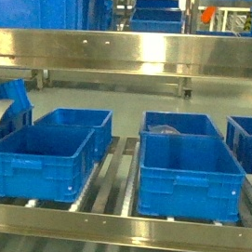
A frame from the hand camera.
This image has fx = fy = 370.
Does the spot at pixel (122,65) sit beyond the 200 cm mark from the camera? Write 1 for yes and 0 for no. 0
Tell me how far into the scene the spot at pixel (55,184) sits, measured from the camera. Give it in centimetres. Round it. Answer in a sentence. Seen from the camera, the spot at pixel (55,184) lies at a depth of 127 cm.
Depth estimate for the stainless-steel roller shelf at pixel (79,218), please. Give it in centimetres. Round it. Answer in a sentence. Seen from the camera, the stainless-steel roller shelf at pixel (79,218) lies at a depth of 117 cm.
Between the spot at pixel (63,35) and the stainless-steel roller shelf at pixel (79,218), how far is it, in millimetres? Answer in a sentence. Measured point to point, the stainless-steel roller shelf at pixel (79,218) and the spot at pixel (63,35) are 573 mm apart.
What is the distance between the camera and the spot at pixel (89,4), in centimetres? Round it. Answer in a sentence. In this image, the depth of the spot at pixel (89,4) is roughly 111 cm.
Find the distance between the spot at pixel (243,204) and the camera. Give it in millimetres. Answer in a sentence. The spot at pixel (243,204) appears at a camera distance of 1248 mm.
